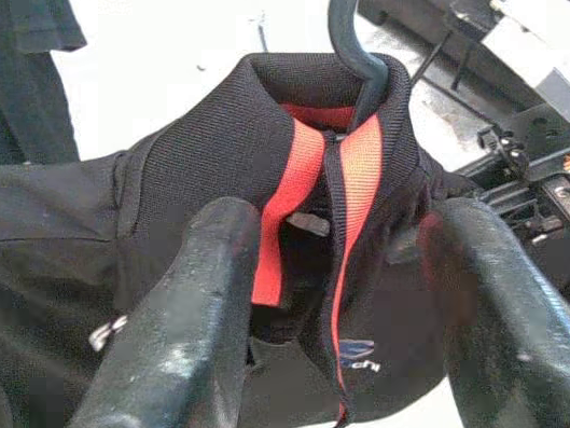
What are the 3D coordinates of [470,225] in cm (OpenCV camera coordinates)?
(3.5, 0.2, 8.0)

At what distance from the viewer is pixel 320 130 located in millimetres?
136

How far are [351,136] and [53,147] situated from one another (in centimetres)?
71.5

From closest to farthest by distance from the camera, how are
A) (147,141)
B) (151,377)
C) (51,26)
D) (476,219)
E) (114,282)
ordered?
(151,377) → (476,219) → (147,141) → (114,282) → (51,26)

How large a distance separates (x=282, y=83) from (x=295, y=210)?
1.53 inches

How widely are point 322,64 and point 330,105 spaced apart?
12 mm

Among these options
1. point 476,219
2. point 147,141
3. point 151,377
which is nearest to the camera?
point 151,377

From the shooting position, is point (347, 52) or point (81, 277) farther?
point (81, 277)

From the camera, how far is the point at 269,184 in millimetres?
127

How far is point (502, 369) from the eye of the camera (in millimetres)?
60

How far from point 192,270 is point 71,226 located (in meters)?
0.112

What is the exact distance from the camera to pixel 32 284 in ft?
0.605

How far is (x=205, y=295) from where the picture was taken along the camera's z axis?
6.4 centimetres

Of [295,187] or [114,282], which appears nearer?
[295,187]

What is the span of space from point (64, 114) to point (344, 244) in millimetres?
686

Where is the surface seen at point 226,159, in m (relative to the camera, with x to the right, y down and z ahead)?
(-0.016, -0.016, 0.124)

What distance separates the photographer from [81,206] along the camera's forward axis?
0.533 feet

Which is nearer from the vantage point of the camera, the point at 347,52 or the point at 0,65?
the point at 347,52

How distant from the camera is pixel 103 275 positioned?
160 millimetres

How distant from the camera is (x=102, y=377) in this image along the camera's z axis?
57 millimetres

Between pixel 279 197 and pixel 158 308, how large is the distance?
7.2 centimetres

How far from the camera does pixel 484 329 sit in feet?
0.215

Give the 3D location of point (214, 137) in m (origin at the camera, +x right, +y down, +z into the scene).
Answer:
(-0.020, -0.022, 0.123)
